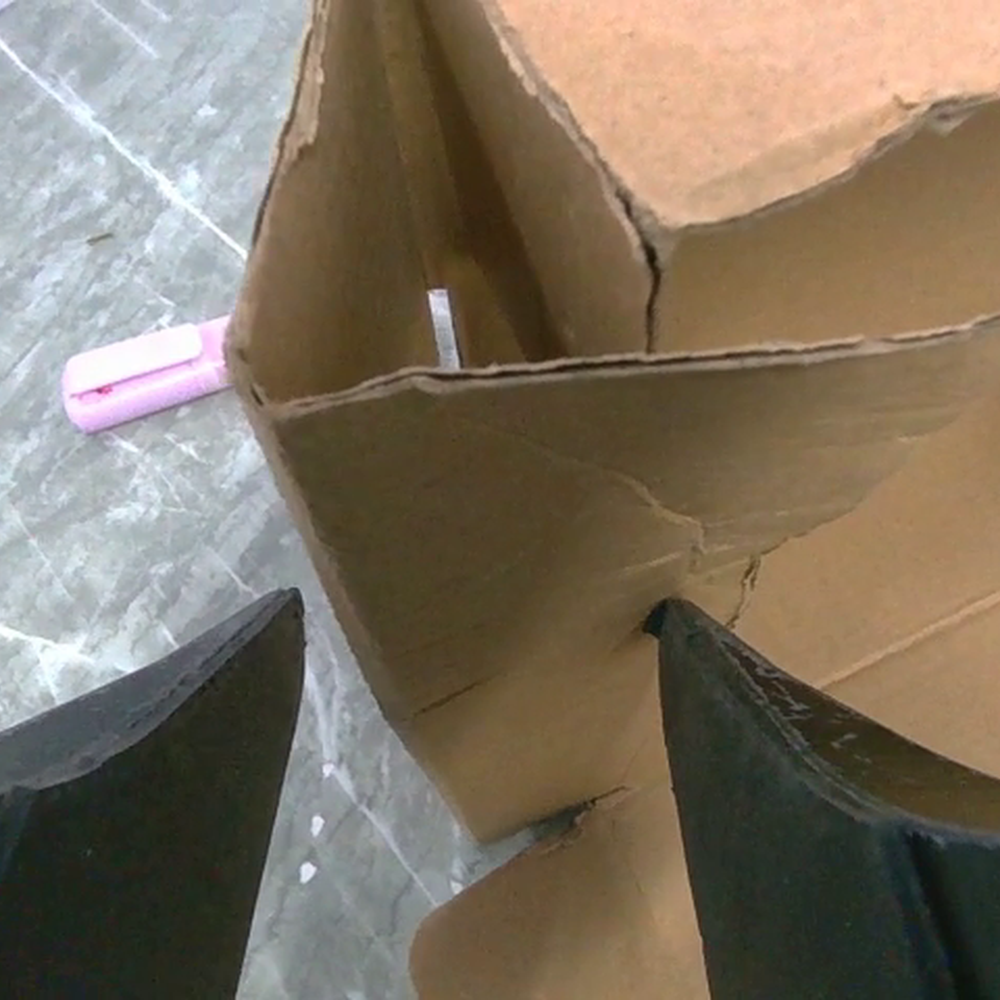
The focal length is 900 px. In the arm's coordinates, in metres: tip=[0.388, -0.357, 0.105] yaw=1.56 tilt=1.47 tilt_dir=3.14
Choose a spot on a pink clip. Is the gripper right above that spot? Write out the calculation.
Pink clip: pixel (146, 373)
Spot straight below the gripper: (512, 766)
Error right in the image ≈ -0.111 m
Error up in the image ≈ 0.113 m
Image right, in the arm's axes = (cos(yaw), sin(yaw)) = (cos(1.56), sin(1.56)) = (0.011, 1.000)
Image up, in the arm's axes = (-sin(yaw), cos(yaw)) = (-1.000, 0.011)
Move = error right * image right + error up * image up = -0.111 * (0.011, 1.000) + 0.113 * (-1.000, 0.011) = (-0.114, -0.110) m
New position = tip + move = (0.388, -0.357) + (-0.114, -0.110) = (0.274, -0.467) m
Length of the move = sqrt((-0.114)^2 + (-0.110)^2) = 0.158 m
Lined up (within 0.02 m)? 0.158 >= 0.02, so no
